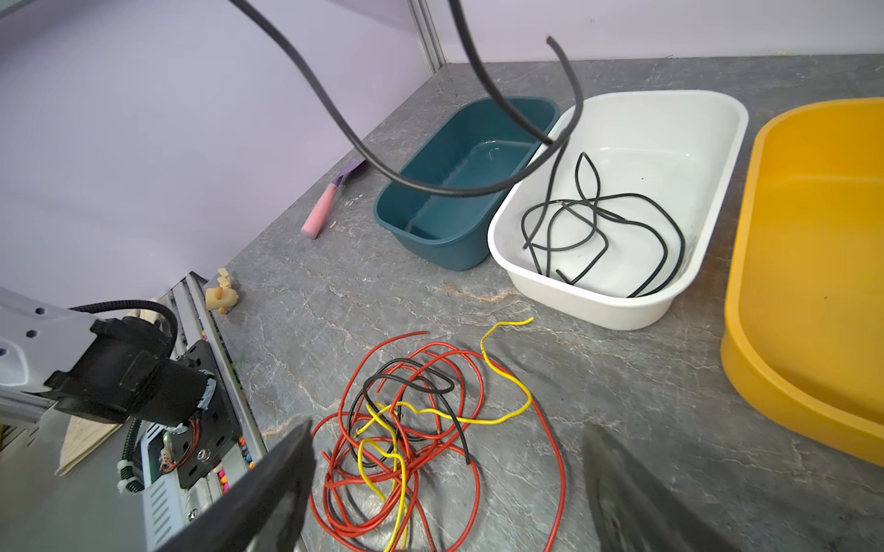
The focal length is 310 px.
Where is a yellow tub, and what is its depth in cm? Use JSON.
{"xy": [802, 346], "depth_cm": 21.3}
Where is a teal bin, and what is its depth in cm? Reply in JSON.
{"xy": [480, 148], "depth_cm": 48.7}
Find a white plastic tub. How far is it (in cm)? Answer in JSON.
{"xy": [661, 142], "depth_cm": 34.3}
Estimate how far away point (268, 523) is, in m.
0.077
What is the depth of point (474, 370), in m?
0.280
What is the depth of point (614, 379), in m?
0.246
